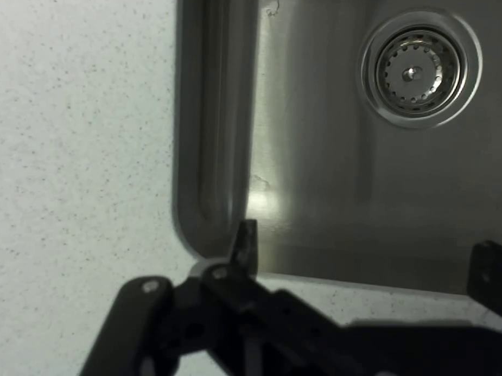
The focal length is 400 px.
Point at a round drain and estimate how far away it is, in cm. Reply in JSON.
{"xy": [422, 52], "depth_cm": 39.5}
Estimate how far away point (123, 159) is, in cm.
27.1
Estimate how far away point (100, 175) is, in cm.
27.5
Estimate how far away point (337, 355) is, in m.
0.076
